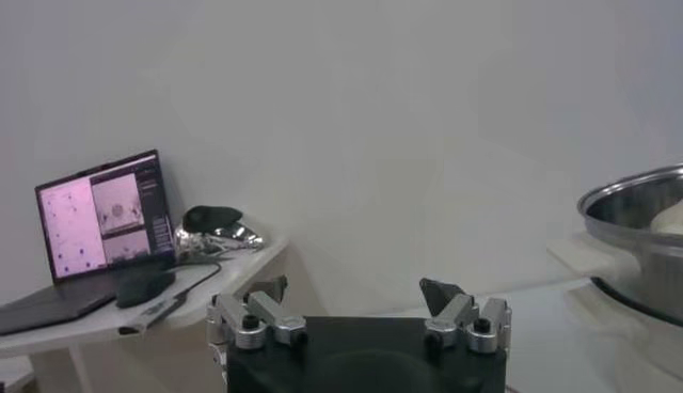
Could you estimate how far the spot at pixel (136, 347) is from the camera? 900 mm.
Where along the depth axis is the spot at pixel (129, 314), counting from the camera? 496 mm.
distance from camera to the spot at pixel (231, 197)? 789 mm.
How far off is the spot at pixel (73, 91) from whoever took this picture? 820 mm.
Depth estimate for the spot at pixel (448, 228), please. 714 mm.
